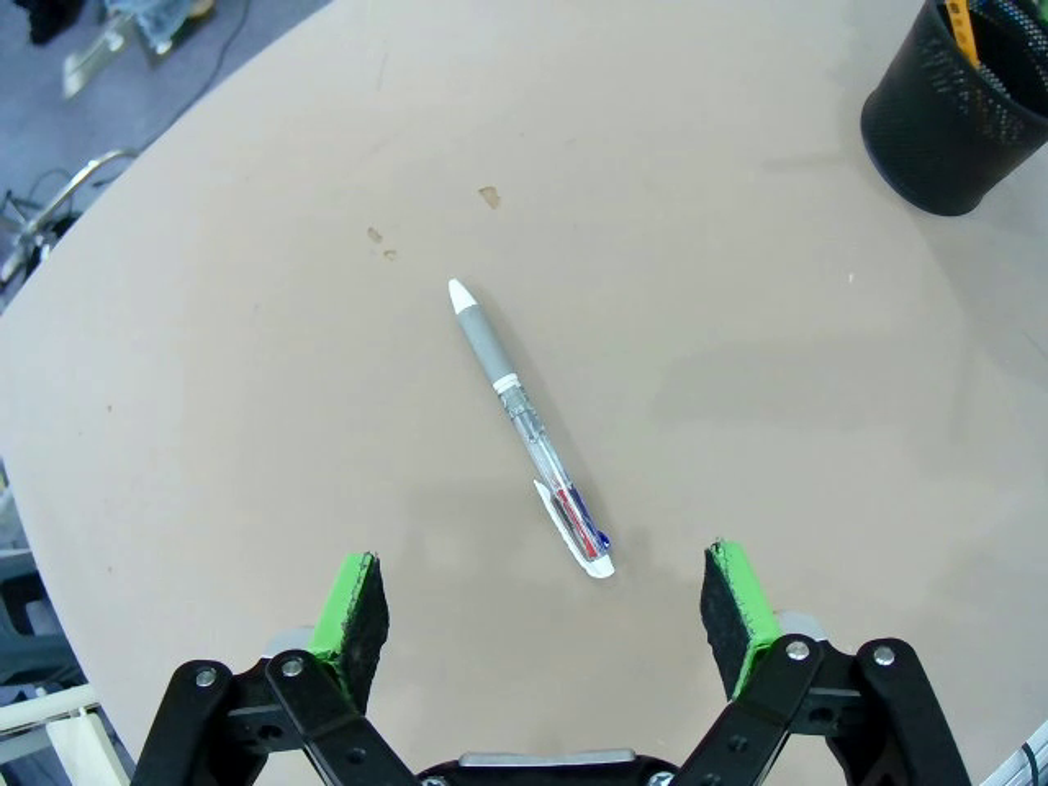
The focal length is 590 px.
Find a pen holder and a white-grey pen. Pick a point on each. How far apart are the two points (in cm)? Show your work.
Pen holder: at (958, 115), depth ≈ 16.7 cm
White-grey pen: at (526, 424), depth ≈ 24.2 cm
Difference across the image ≈ 20.8 cm
Depth difference = 24.2 − 16.7 = 7.5 cm
Total distance = √(difference across the image² + depth difference²) = √(20.8² + 7.5²) = 22.1 cm
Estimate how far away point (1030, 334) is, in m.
0.219
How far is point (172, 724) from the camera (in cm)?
7.6
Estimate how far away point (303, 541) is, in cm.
25.8
